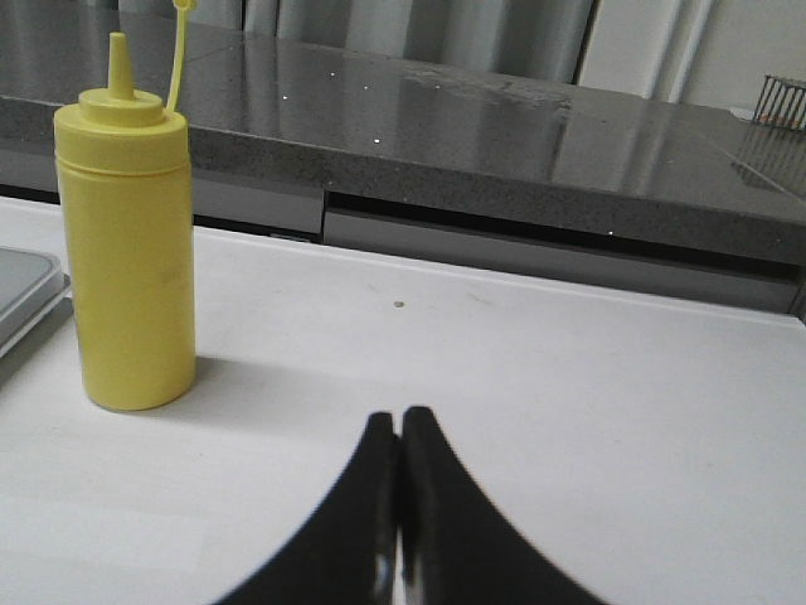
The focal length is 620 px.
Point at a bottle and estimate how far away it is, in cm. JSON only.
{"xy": [121, 145], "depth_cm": 28.5}
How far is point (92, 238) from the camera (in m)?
0.302
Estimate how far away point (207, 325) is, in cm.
44.3
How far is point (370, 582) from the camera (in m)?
0.064
